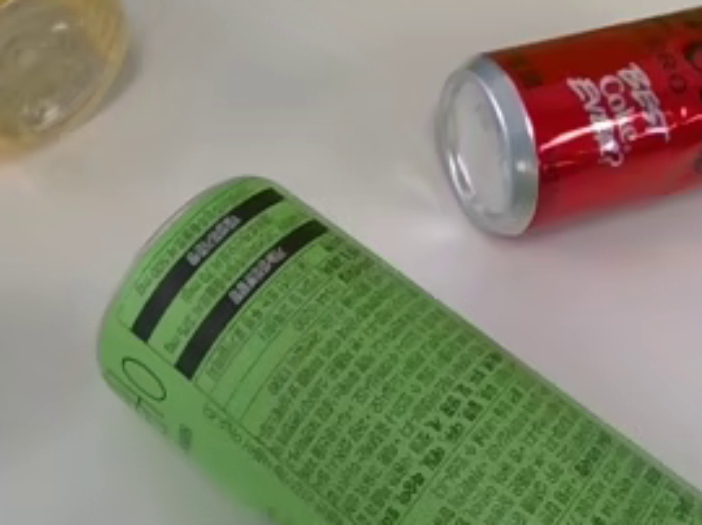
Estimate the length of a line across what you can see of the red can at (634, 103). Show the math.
Real size ≈ 4.9 cm
Opposite edges: (615, 28), (659, 196)
Apparent size = √((659 − 615)² + (196 − 28)²) = 174 px
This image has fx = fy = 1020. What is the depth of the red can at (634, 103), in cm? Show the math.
Distance = focal length × real size / apparent size = 1020 × 4.9 / 174 = 28.7 cm
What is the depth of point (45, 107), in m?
0.294
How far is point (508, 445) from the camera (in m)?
0.201
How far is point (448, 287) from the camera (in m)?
0.294
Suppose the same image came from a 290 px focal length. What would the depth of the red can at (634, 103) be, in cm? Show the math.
Distance = focal length × real size / apparent size = 290 × 4.9 / 174 = 8.2 cm
